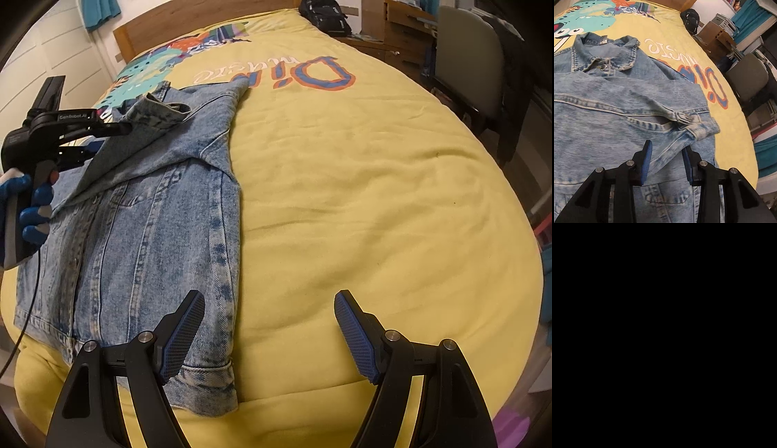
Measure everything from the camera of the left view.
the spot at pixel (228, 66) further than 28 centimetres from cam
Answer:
yes
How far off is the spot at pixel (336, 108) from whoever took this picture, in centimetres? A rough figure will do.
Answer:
Close to 25 centimetres.
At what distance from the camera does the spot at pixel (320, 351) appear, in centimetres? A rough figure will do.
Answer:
It's roughly 13 centimetres from the lens.
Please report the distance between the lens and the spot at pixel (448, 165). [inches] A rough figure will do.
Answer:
7 inches.
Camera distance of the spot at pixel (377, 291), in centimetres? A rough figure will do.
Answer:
14 centimetres from the camera.
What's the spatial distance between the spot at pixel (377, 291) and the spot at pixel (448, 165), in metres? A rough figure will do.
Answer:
Around 0.19 metres, point to point.
